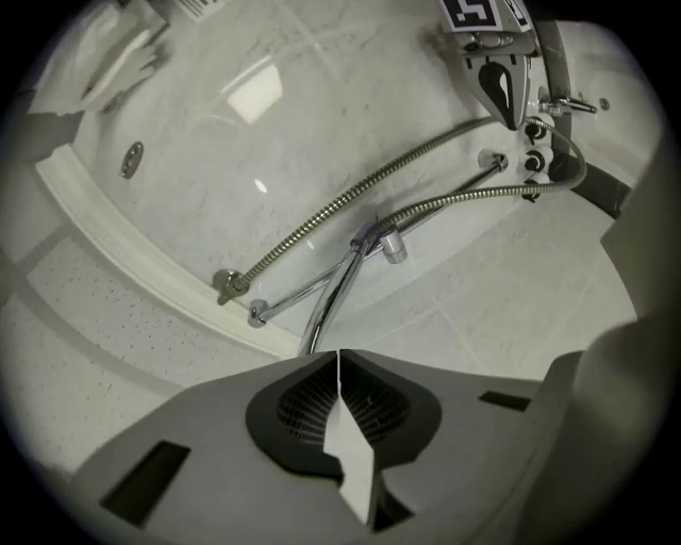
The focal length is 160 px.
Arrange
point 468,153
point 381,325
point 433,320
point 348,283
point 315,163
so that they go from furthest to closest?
1. point 381,325
2. point 433,320
3. point 468,153
4. point 315,163
5. point 348,283

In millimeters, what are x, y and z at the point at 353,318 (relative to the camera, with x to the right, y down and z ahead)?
(49, 147, 471)

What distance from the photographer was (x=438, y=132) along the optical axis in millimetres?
199

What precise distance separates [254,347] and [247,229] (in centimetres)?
31.6

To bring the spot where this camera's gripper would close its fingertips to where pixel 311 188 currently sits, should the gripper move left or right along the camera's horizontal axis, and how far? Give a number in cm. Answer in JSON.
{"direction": "left", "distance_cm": 4.8}

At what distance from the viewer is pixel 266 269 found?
0.308 meters

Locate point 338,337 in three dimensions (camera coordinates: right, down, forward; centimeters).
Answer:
(0.5, 20.1, 45.4)

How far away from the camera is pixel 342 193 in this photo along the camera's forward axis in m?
0.243

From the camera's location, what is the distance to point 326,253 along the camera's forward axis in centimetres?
31.7

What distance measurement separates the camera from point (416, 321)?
0.372 m

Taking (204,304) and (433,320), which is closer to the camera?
(204,304)

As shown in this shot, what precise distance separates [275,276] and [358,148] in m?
0.277

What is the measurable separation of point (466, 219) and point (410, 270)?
206mm

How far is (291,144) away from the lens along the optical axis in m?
0.180

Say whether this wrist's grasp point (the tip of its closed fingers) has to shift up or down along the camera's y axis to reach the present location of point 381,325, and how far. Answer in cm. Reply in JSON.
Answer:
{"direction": "down", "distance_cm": 9.7}

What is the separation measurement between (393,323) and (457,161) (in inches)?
15.85

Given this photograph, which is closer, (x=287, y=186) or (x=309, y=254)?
(x=287, y=186)

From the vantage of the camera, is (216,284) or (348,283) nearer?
(348,283)

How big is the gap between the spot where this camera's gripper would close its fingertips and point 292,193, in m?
0.218

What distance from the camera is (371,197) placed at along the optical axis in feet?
0.854

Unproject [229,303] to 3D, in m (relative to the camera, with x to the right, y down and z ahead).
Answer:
(-0.243, 0.077, 0.320)

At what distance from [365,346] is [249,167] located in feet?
1.484

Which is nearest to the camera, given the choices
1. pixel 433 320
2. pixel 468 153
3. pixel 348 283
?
pixel 348 283

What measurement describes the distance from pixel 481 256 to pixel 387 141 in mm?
405

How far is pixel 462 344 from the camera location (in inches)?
11.24

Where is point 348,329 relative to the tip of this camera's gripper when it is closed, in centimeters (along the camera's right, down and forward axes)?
(2.5, 12.3, 34.8)

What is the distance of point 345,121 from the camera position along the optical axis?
0.572ft
